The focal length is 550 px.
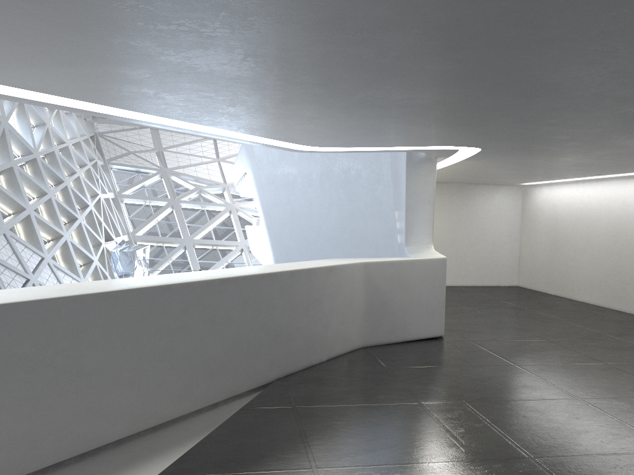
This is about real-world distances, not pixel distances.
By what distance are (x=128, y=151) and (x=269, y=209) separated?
110 ft

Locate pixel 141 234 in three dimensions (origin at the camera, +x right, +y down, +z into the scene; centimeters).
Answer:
(-1567, -30, 4902)

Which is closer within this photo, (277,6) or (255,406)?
(277,6)

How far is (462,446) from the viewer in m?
6.13

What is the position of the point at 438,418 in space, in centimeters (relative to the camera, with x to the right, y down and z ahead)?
(154, 230, 697)

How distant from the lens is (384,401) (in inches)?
297

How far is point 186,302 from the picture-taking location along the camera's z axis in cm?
686

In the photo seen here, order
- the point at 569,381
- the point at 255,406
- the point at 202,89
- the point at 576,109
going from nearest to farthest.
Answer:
1. the point at 202,89
2. the point at 576,109
3. the point at 255,406
4. the point at 569,381

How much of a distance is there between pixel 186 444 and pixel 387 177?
11.5m

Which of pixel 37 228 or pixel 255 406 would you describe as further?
pixel 37 228

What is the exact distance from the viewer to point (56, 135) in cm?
3852

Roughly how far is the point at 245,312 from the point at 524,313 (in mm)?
9903

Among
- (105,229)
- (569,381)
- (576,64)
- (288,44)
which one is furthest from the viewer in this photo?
(105,229)

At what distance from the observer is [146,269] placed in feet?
144

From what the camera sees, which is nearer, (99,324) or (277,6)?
(277,6)

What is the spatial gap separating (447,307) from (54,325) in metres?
12.1

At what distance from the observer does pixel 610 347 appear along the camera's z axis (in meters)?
11.1

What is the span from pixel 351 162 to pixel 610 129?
10.3 metres

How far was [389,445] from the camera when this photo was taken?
20.0 ft

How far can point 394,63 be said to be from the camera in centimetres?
480

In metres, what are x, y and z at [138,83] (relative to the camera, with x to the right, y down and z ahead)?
(-1.75, -1.52, 5.39)

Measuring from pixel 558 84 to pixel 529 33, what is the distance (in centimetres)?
169

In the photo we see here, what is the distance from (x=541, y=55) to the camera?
463 centimetres
